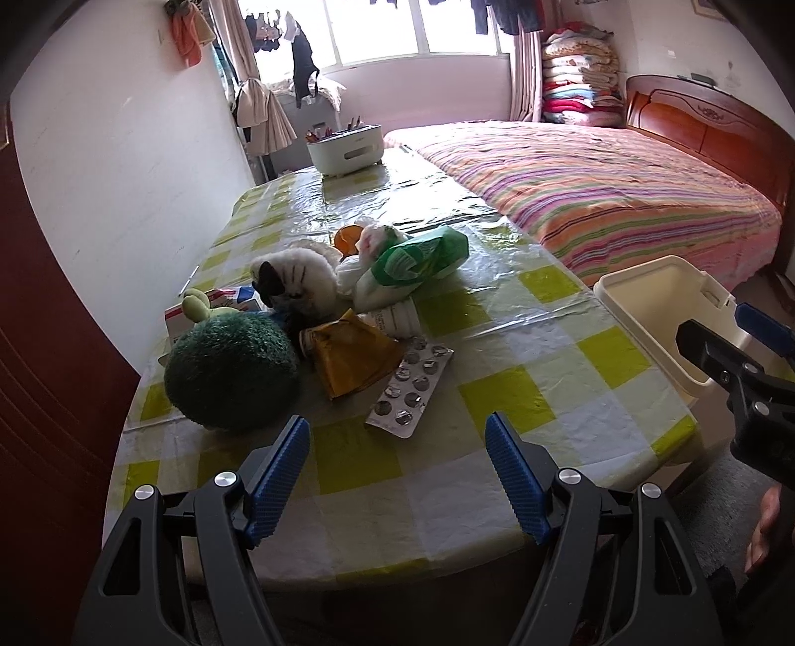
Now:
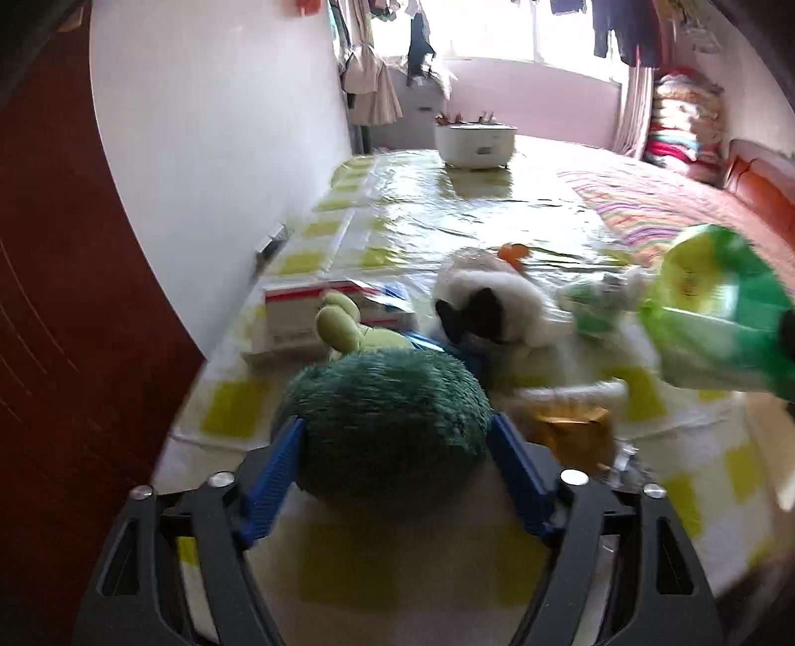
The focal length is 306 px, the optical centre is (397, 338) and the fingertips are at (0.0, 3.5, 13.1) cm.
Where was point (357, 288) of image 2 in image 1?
[222, 293]
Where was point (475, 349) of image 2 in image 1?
[284, 306]
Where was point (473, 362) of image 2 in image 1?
[284, 315]
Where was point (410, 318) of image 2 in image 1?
[252, 303]
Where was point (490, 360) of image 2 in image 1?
[296, 312]
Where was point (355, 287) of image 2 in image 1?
[220, 292]
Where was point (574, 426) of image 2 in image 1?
[330, 327]
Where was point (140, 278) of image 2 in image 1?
[89, 330]
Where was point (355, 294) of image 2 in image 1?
[220, 297]
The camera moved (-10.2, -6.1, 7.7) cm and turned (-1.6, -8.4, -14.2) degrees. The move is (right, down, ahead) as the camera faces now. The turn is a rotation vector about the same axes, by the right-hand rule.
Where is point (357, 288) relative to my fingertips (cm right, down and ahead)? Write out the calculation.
Match in image 1: (222, 293)
Lens distortion: too large to triangulate
Depth by eye ≈ 25.0 cm
Right of the camera = (x − centre x) × depth / focal length = (357 − 397) × 25.0 / 306 = -3.3 cm
Down from the camera = (y − centre y) × depth / focal length = (288 − 338) × 25.0 / 306 = -4.1 cm
Offset = (right, down, depth) − fingertips = (-3.3, -4.1, 25.0) − (0.0, 3.5, 13.1) = (-3.3, -7.6, 11.9) cm
Between the fingers? no
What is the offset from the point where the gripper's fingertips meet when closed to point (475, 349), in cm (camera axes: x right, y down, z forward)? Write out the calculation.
Match in image 1: (284, 306)
Lens distortion: too large to triangulate
Depth by eye ≈ 18.6 cm
Right of the camera ≈ 4.9 cm
Down from the camera ≈ 0.7 cm
Offset = (right, down, depth) − fingertips = (4.9, 0.7, 18.6) − (0.0, 3.5, 13.1) = (4.9, -2.8, 5.5) cm
Between the fingers? no
